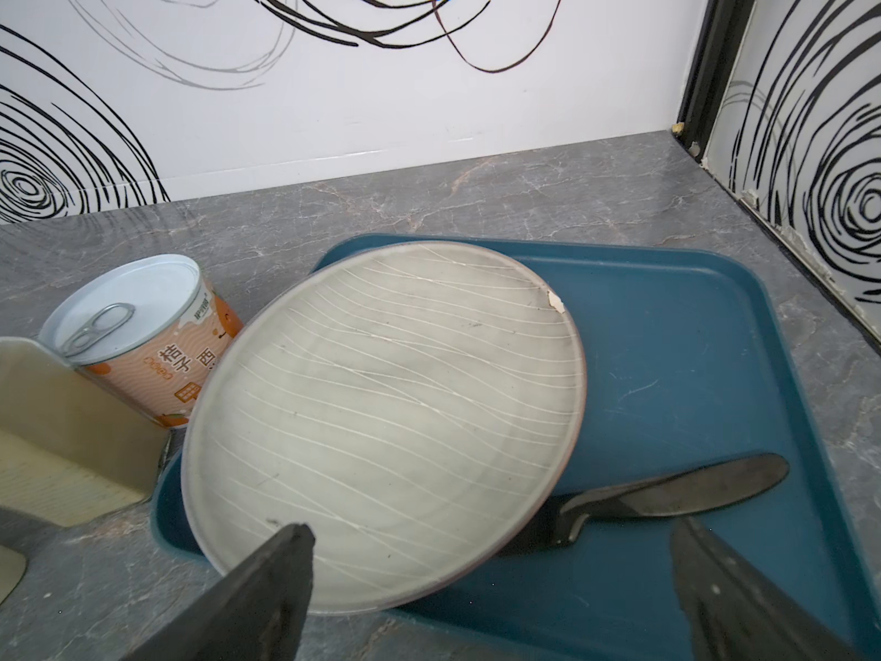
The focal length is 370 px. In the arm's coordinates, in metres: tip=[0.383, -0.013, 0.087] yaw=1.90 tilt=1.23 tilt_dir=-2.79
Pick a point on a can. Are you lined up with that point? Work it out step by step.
Can: at (156, 326)
Where the gripper would land if lowered straight down: (503, 601)
Offset right in the picture ≈ -0.170 m
Offset up in the picture ≈ 0.097 m
Picture right, in the arm's axes = (cos(yaw), sin(yaw)) = (cos(1.90), sin(1.90)) = (-0.323, 0.946)
Picture up, in the arm's axes = (-sin(yaw), cos(yaw)) = (-0.946, -0.323)
Move = offset right * picture right + offset up * picture up = -0.170 * (-0.323, 0.946) + 0.097 * (-0.946, -0.323) = (-0.037, -0.192) m
Goal = tip + move = (0.383, -0.013) + (-0.037, -0.192) = (0.346, -0.205) m
Length of the move = sqrt((-0.037)^2 + (-0.192)^2) = 0.196 m
Lined up (within 0.02 m)? 0.196 >= 0.02, so no
